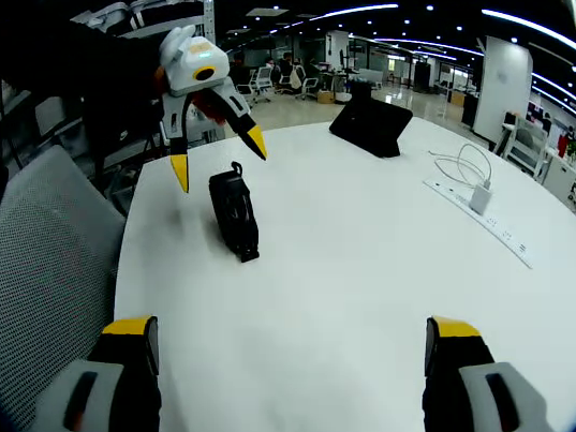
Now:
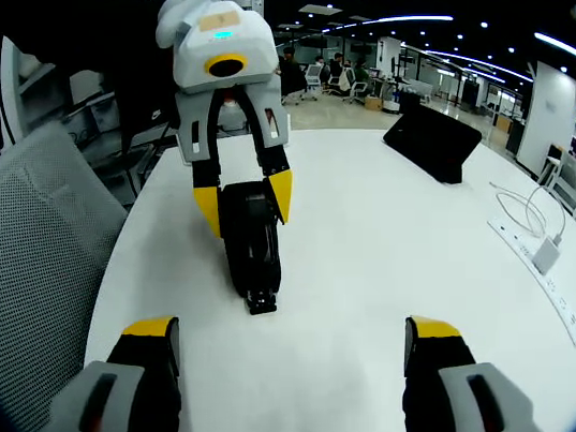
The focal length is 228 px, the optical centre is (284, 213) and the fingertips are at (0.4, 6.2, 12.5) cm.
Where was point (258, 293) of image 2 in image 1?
[244, 245]
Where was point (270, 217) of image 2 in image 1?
[245, 189]
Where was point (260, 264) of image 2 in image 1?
[242, 223]
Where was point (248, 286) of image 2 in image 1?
[236, 242]
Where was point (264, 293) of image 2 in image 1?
[249, 246]
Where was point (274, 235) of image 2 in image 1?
[249, 204]
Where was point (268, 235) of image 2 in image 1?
[245, 203]
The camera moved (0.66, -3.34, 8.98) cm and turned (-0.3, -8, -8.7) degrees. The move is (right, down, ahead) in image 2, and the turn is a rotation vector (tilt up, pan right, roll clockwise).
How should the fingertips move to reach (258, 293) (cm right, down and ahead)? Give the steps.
Match in image 1: (244, 245)
Lens distortion: small
Without the rotation = (244, 245) rotated by (0.3, 8, 8.7) degrees = (272, 239)
Disparity in y = 239 - 293 = -54 px
Pixels from centre = 239 - 213 = 26 px
Depth = (focal length * move down - pixels from centre * move ahead) / disparity = (228 * (-3.34) - 26 * 8.98) / (-54) = (-761.52 - 233.48) / (-54) = -995 / (-54) = 18.4 cm
Right of the camera ≈ -2.3 cm
Down from the camera ≈ 6.7 cm
Offset = (right, down, depth) - fingertips = (-2.3, 6.7, 18.4) - (0.4, 6.2, 12.5) = (-2.7, 0.5, 5.9) cm
Between the fingers? no
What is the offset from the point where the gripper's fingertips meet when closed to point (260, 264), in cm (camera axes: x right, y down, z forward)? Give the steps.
Match in image 1: (242, 223)
Lens distortion: small
Without the rotation = (242, 223) rotated by (0.3, 8, 8.7) degrees = (273, 218)
Disparity in y = 218 - 264 = -46 px
Pixels from centre = 218 - 213 = 5 px
Depth = (focal length * move down - pixels from centre * move ahead) / disparity = (228 * (-3.34) - 5 * 8.98) / (-46) = (-761.52 - 44.9) / (-46) = -806.42 / (-46) = 17.5 cm
Right of the camera = (x - centre x) * depth / focal length = (260 - 284) * 17.5 / 228 = -1.8 cm
Down from the camera = (y - centre y) * depth / focal length = (264 - 213) * 17.5 / 228 = 3.9 cm
Offset = (right, down, depth) - fingertips = (-1.8, 3.9, 17.5) - (0.4, 6.2, 12.5) = (-2.2, -2.3, 5.0) cm
Between the fingers? no
